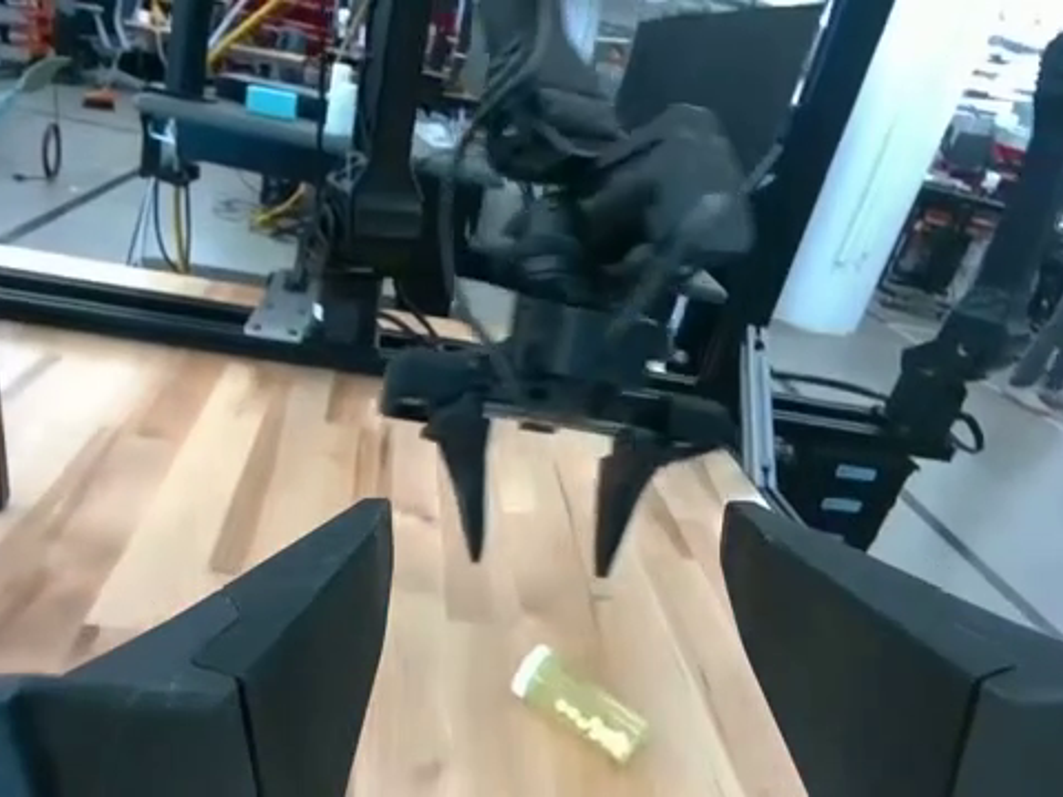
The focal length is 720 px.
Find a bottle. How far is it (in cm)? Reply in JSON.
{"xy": [585, 709], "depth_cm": 35.0}
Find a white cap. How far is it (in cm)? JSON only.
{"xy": [541, 651], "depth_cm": 37.7}
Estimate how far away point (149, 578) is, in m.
0.365
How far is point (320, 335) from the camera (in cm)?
63.2
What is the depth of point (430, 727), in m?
0.322
